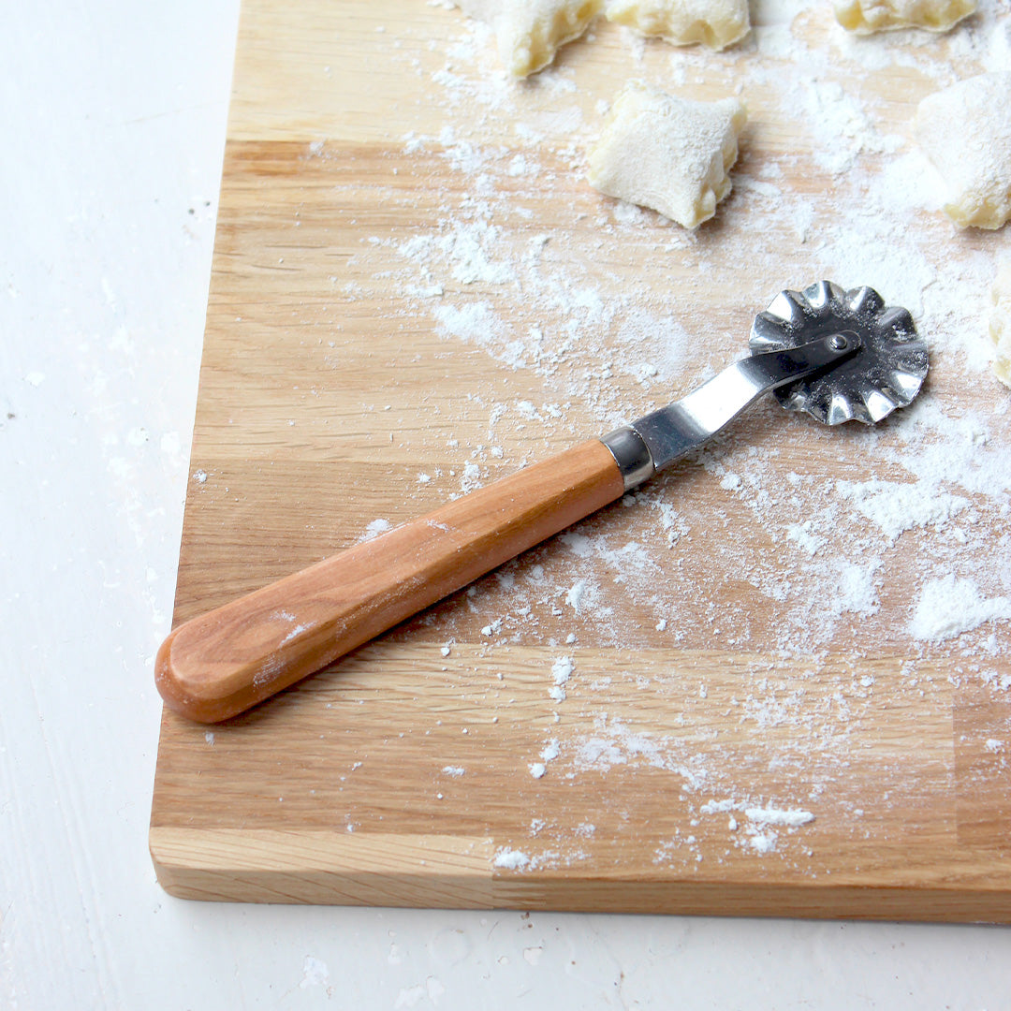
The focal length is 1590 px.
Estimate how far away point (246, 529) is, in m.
0.343
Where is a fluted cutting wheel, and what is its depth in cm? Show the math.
Position in the image: (857, 374)
Endpoints: (765, 312), (918, 388)
Size in the image = sqrt((918 - 765)**2 + (388 - 312)**2) = 171 px
True size ~ 3.9 cm
Distance = focal length * true size / size in the image = 1590 * 3.9 / 171 = 36.3 cm
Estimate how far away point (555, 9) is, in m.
0.382
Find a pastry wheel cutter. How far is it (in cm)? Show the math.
Position in the image: (537, 505)
Endpoints: (161, 687), (907, 317)
Size in the image = sqrt((907 - 161)**2 + (687 - 317)**2) = 833 px
True size ~ 17.6 cm
Distance = focal length * true size / size in the image = 1590 * 17.6 / 833 = 33.6 cm
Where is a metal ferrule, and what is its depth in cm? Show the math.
Position in the image: (630, 456)
Endpoints: (617, 429), (643, 482)
Size in the image = sqrt((643 - 617)**2 + (482 - 429)**2) = 59 px
True size ~ 1.3 cm
Distance = focal length * true size / size in the image = 1590 * 1.3 / 59 = 35.0 cm
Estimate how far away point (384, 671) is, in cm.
33.4
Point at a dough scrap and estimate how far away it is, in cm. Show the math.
Position in the image: (667, 152)
Endpoints: (591, 152), (736, 155)
Size in the image = sqrt((736 - 591)**2 + (155 - 152)**2) = 145 px
True size ~ 3.4 cm
Distance = focal length * true size / size in the image = 1590 * 3.4 / 145 = 37.3 cm
